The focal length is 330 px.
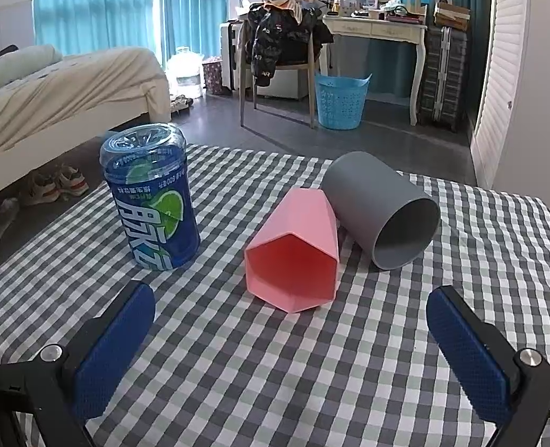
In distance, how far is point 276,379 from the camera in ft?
0.627

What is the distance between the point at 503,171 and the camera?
3.165 feet

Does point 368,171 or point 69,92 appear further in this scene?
point 69,92

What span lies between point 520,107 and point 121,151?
1.157 m

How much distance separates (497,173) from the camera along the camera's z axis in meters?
0.982

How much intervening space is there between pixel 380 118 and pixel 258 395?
2275 millimetres

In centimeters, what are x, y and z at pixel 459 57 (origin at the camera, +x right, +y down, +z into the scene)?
(120.0, -105.9, 168.3)

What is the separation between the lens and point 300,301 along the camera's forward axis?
23.4cm

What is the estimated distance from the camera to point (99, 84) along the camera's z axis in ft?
4.089

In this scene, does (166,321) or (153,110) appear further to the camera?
(153,110)

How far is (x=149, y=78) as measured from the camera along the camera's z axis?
1.474m

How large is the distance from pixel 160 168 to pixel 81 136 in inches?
52.98

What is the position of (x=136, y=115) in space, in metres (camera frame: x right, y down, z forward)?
(-0.714, -0.532, 1.497)

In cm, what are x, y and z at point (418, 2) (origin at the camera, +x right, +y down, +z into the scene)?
(104.0, -159.4, 182.4)

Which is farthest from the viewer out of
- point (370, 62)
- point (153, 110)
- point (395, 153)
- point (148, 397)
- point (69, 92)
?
point (370, 62)

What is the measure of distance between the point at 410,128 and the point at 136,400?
222.2cm

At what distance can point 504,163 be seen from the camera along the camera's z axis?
3.112 feet

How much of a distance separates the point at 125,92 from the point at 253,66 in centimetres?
69.8

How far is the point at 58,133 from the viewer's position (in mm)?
1147

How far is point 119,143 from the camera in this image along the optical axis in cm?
23.3

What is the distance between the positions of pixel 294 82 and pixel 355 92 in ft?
2.427

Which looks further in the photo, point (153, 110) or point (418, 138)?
point (418, 138)

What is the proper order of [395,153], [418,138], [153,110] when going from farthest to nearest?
[418,138] > [395,153] > [153,110]
